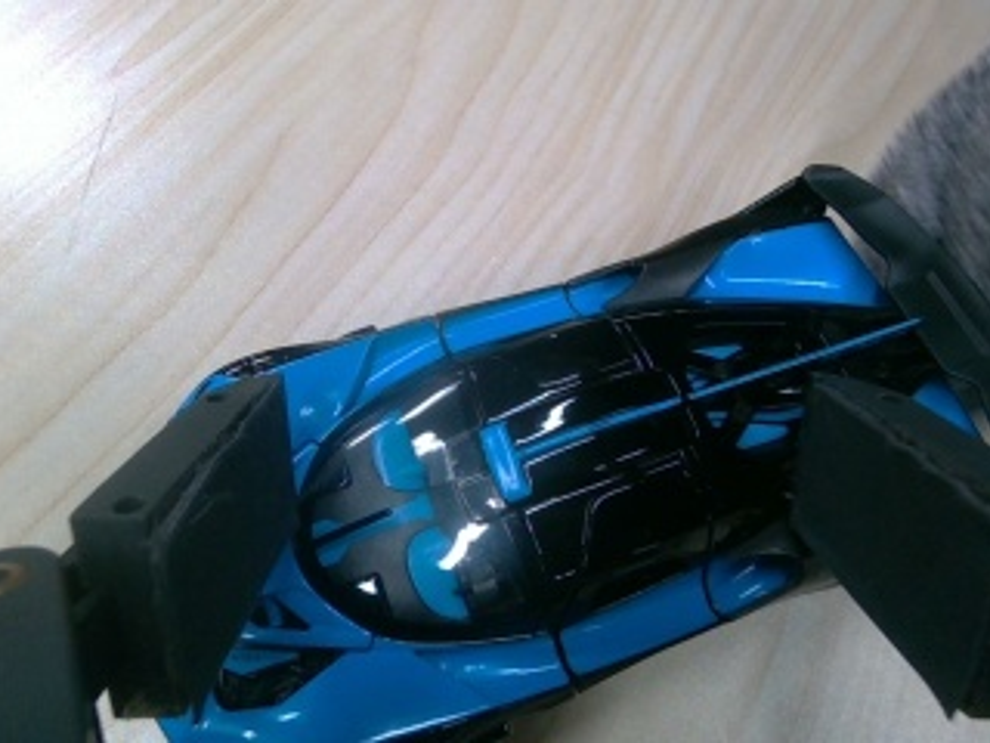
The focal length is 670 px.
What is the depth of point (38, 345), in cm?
13.5
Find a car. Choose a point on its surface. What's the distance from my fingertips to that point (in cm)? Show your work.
Where the fingertips would meet: pixel (534, 416), depth: about 11.4 cm
Car: pixel (542, 434), depth: about 9.8 cm
Ahead = object depth - fingertip depth = 9.8 - 11.4 = -1.6 cm
Right of the fingertips: about 0.0 cm
Down from the fingertips: about 0.2 cm
Total distance = sqrt(ahead^2 + right^2 + down^2) = sqrt((-1.6)^2 + 0.0^2 + 0.2^2) = 1.6 cm
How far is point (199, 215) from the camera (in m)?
0.150
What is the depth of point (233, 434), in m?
0.076
